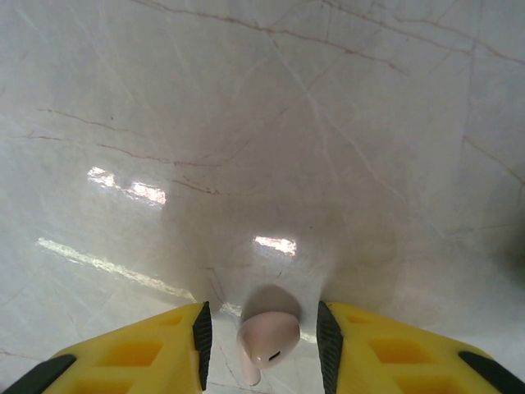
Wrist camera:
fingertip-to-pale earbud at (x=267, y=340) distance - 7 mm
